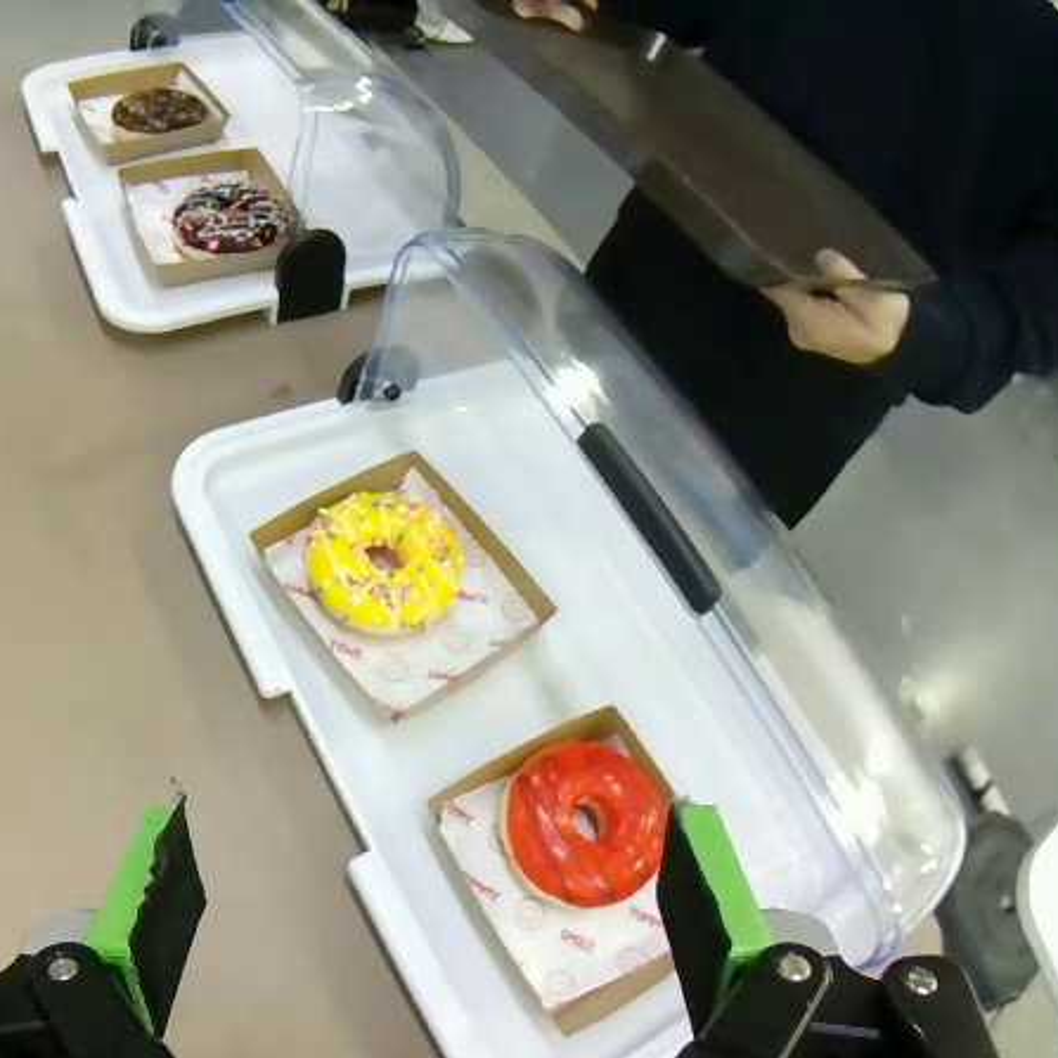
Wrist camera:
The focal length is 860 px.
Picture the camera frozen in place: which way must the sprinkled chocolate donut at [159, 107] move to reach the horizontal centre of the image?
right
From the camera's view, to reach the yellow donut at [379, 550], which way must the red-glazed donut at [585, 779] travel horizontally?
left
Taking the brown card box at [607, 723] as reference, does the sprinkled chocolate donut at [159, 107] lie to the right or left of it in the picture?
left
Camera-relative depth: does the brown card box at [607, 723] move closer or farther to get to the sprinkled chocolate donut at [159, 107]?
farther
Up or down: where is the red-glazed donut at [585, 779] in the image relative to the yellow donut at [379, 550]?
down
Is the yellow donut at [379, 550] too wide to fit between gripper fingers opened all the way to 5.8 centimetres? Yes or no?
Yes.
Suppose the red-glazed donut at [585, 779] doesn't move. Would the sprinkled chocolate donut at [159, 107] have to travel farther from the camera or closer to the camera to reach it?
closer
